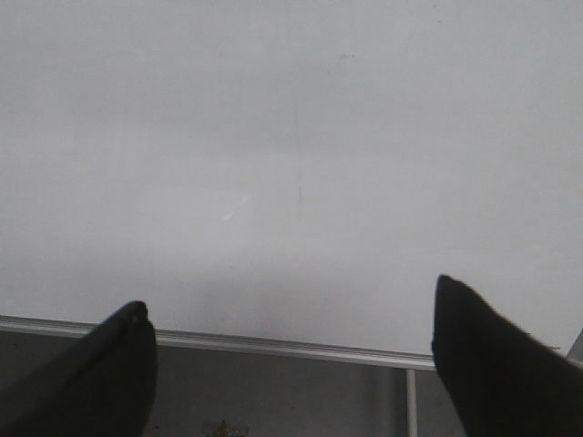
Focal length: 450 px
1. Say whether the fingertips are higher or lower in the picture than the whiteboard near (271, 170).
Lower.
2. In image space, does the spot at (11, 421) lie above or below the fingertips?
Below.
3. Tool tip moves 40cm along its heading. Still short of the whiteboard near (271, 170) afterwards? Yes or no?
No.
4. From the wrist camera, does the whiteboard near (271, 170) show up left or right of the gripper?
left
